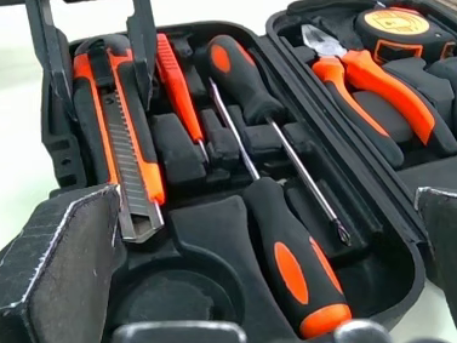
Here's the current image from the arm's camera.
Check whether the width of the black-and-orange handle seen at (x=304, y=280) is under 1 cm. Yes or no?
no
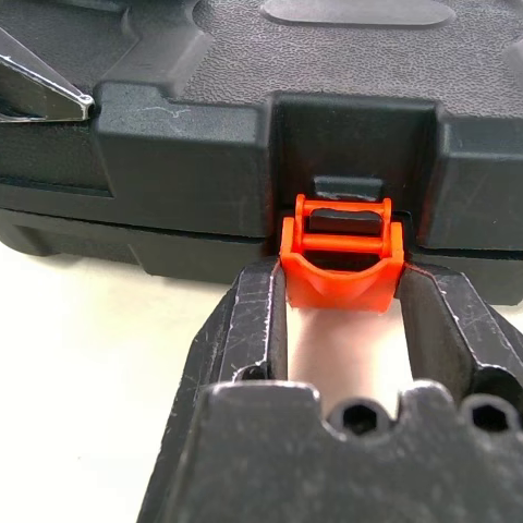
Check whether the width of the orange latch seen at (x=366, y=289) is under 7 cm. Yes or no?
yes
